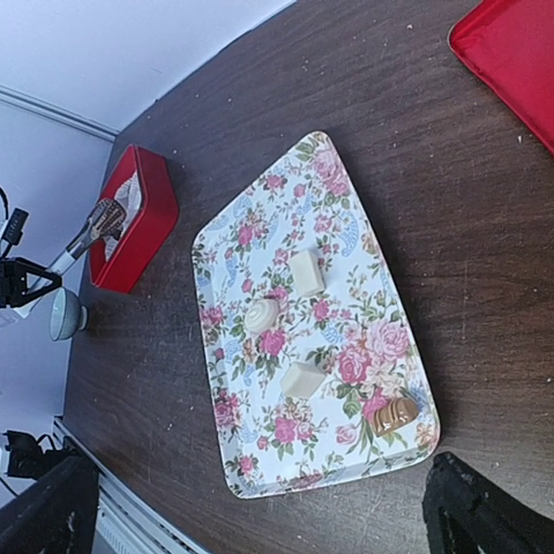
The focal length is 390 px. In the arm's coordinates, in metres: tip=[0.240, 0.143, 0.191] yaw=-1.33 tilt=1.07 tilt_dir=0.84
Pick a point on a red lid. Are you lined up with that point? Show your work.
Red lid: pixel (544, 54)
Going straight down, the gripper lands at: (469, 434)
Offset right in the picture ≈ 0.135 m
Offset up in the picture ≈ 0.241 m
Picture right, in the arm's axes = (cos(yaw), sin(yaw)) = (cos(-1.33), sin(-1.33)) = (0.238, -0.971)
Picture up, in the arm's axes = (-sin(yaw), cos(yaw)) = (0.971, 0.238)
Move = offset right * picture right + offset up * picture up = 0.135 * (0.238, -0.971) + 0.241 * (0.971, 0.238) = (0.266, -0.074) m
Target = tip + move = (0.240, 0.143) + (0.266, -0.074) = (0.506, 0.069) m
Distance to move = sqrt(0.266^2 + (-0.074)^2) = 0.276 m
Lined up (within 0.02 m)? 0.276 >= 0.02, so no
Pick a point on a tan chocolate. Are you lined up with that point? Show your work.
Tan chocolate: pixel (401, 410)
Going straight down, the gripper lands at: (469, 434)
Offset right in the picture ≈ -0.038 m
Offset up in the picture ≈ 0.022 m
Picture right, in the arm's axes = (cos(yaw), sin(yaw)) = (cos(-1.33), sin(-1.33)) = (0.238, -0.971)
Picture up, in the arm's axes = (-sin(yaw), cos(yaw)) = (0.971, 0.238)
Move = offset right * picture right + offset up * picture up = -0.038 * (0.238, -0.971) + 0.022 * (0.971, 0.238) = (0.012, 0.042) m
Target = tip + move = (0.240, 0.143) + (0.012, 0.042) = (0.252, 0.185) m
Distance to move = sqrt(0.012^2 + 0.042^2) = 0.044 m
Lined up (within 0.02 m)? 0.044 >= 0.02, so no
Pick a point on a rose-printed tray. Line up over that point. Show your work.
Rose-printed tray: pixel (283, 444)
Going straight down, the gripper lands at: (469, 434)
Offset right in the picture ≈ -0.159 m
Offset up in the picture ≈ 0.001 m
Picture right, in the arm's axes = (cos(yaw), sin(yaw)) = (cos(-1.33), sin(-1.33)) = (0.238, -0.971)
Picture up, in the arm's axes = (-sin(yaw), cos(yaw)) = (0.971, 0.238)
Move = offset right * picture right + offset up * picture up = -0.159 * (0.238, -0.971) + 0.001 * (0.971, 0.238) = (-0.037, 0.155) m
Target = tip + move = (0.240, 0.143) + (-0.037, 0.155) = (0.203, 0.298) m
Distance to move = sqrt((-0.037)^2 + 0.155^2) = 0.159 m
Lined up already (within 0.02 m)? 0.159 >= 0.02, so no
